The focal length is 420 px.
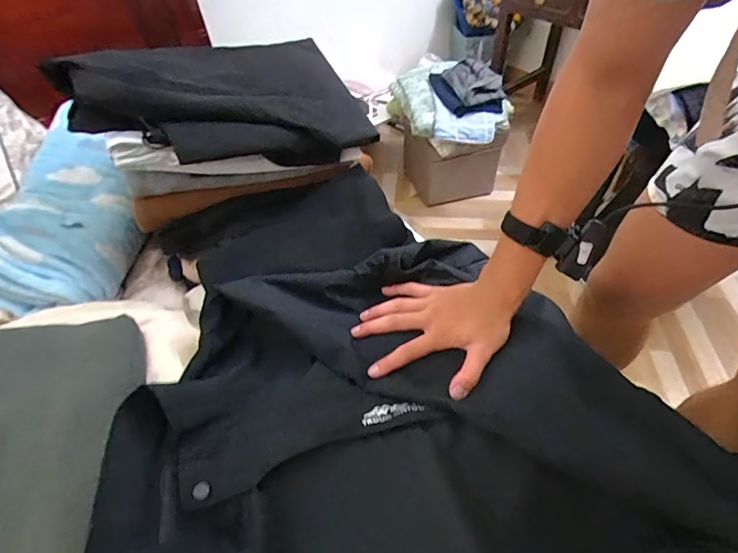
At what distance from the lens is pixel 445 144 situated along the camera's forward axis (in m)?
1.422

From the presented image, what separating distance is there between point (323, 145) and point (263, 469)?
45.5 cm

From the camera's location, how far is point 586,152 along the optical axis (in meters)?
0.405

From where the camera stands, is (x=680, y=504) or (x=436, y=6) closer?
(x=680, y=504)

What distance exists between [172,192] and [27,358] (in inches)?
11.14

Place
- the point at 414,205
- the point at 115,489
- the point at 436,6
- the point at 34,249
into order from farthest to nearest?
1. the point at 436,6
2. the point at 414,205
3. the point at 34,249
4. the point at 115,489

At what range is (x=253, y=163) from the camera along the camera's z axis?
0.636m

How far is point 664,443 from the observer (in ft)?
1.553

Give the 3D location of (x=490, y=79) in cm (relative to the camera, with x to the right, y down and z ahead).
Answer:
(41.3, -66.8, 140.3)

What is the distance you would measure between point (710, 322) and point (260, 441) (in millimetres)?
1465

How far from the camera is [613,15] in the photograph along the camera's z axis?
34.2 cm

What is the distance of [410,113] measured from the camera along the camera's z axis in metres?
1.484

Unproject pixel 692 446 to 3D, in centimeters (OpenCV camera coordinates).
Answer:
(36.6, 19.3, 47.3)

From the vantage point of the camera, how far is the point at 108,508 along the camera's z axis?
0.385m

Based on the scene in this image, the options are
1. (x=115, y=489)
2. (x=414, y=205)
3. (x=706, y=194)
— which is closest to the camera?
(x=115, y=489)

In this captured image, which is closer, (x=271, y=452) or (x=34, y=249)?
(x=271, y=452)

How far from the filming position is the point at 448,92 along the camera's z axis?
1450 millimetres

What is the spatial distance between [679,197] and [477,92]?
0.980 meters

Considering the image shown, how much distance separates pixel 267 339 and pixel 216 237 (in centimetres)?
25.4

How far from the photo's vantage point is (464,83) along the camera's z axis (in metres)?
1.443

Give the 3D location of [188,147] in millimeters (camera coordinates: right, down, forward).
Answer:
(-245, -175, 566)

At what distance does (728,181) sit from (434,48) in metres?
1.984

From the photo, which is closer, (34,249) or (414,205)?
(34,249)
